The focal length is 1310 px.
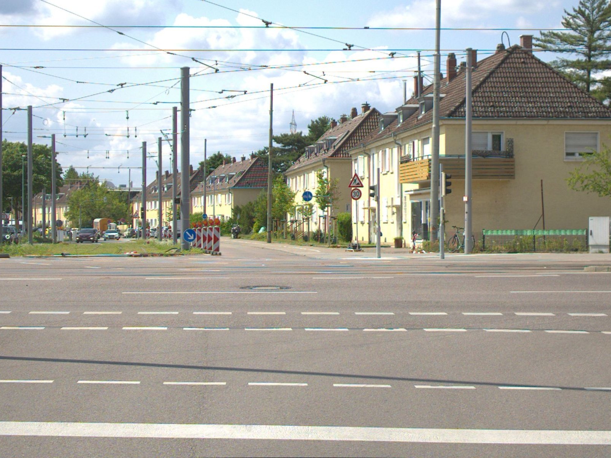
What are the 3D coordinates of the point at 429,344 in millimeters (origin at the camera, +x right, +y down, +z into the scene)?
(1333, 1236, 14103)

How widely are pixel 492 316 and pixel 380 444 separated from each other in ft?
28.5

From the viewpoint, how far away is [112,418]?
9.27 m

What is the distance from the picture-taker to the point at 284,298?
755 inches

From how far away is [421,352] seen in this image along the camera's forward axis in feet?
44.0

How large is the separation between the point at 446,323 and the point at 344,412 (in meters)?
6.59

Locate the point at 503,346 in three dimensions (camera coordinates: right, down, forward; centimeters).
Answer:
(213, 126, 1411)

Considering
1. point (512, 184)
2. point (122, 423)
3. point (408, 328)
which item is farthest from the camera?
point (512, 184)

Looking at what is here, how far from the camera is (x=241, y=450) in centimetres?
822

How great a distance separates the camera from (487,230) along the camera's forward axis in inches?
2487

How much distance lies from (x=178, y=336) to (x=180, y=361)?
2081mm

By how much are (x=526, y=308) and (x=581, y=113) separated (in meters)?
47.2

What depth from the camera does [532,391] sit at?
36.3ft

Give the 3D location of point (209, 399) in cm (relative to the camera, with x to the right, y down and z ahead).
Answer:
(-75, 133, 1024)

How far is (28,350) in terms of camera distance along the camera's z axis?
13.1m

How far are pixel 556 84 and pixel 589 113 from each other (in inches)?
89.3

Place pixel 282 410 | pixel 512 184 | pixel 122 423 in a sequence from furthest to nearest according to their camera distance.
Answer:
1. pixel 512 184
2. pixel 282 410
3. pixel 122 423

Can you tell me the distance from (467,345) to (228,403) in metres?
4.58

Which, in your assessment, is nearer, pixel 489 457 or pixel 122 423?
pixel 489 457

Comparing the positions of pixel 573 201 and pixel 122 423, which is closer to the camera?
pixel 122 423

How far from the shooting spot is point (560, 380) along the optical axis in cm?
1174

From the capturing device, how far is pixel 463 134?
207 feet
